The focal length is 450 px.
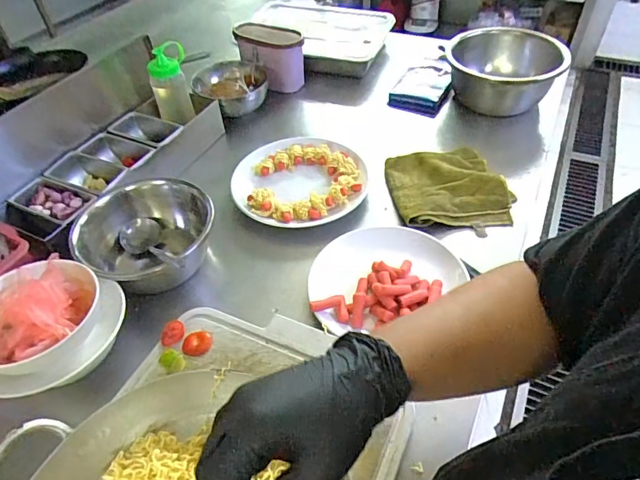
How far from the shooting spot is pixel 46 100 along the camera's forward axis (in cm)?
95.4

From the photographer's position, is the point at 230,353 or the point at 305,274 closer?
the point at 230,353

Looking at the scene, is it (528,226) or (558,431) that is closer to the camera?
(558,431)

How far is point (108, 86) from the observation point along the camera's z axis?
999mm

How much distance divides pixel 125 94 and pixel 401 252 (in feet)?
2.417

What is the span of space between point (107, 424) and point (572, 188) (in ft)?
8.174

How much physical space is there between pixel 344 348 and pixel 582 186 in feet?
8.410

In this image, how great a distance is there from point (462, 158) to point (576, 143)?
2.018m

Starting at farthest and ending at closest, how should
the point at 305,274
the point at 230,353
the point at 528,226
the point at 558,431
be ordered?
the point at 528,226 > the point at 305,274 > the point at 230,353 > the point at 558,431

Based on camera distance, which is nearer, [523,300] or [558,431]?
[558,431]

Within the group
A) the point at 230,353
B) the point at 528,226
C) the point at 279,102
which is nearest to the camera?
the point at 230,353

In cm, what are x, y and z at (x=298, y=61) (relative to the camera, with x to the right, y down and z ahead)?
(-5.7, -47.5, 119.4)

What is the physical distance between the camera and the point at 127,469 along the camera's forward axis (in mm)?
485

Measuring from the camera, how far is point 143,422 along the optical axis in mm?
518

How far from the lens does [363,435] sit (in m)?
0.266

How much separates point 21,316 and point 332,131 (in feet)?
2.718

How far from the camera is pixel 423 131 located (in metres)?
1.110

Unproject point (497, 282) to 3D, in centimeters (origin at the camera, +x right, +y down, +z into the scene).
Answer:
(14.7, 3.5, 37.3)

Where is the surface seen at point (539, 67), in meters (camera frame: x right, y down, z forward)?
(0.549, -0.432, 1.126)

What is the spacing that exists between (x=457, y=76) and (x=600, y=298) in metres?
0.833

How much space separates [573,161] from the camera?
7.645ft

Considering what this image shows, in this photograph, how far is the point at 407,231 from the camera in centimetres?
74.8

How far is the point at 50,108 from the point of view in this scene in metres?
0.963
